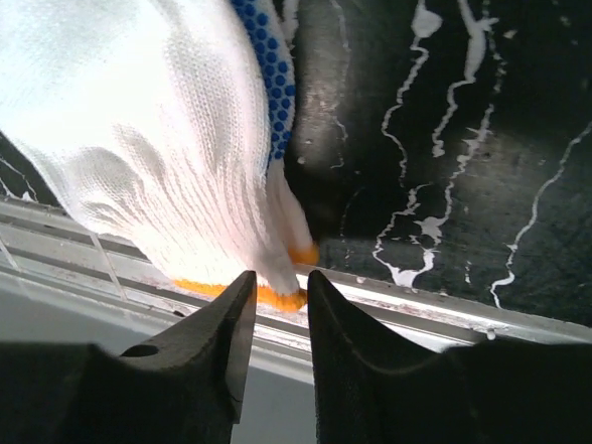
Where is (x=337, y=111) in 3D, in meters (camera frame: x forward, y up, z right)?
(0.131, 0.037, 0.014)

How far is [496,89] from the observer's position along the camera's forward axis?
11.3cm

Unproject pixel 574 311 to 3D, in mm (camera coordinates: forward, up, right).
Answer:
(149, -34, 105)

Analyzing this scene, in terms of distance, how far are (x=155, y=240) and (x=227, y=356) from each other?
0.090m

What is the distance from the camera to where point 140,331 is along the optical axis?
0.265 m

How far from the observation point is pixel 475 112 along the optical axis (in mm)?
118

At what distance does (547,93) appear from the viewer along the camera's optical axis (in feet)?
0.359

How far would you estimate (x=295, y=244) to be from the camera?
0.498 ft

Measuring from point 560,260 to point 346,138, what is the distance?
0.283 feet

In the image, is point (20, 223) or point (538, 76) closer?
point (538, 76)

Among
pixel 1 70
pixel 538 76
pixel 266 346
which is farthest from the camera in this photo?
pixel 266 346

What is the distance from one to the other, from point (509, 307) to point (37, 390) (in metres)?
0.168

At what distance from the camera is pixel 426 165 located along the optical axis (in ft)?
0.437

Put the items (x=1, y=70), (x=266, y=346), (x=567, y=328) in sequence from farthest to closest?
(x=266, y=346) → (x=567, y=328) → (x=1, y=70)

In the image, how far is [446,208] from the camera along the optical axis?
140 mm

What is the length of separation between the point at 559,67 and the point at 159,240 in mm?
143

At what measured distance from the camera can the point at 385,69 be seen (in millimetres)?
119

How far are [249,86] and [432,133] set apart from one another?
0.059m

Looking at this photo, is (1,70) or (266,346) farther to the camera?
(266,346)

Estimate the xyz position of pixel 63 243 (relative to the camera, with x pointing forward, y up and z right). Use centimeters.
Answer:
(23.5, -1.3, -14.1)

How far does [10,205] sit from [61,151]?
4.19 inches

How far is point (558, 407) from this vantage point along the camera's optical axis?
0.030 meters
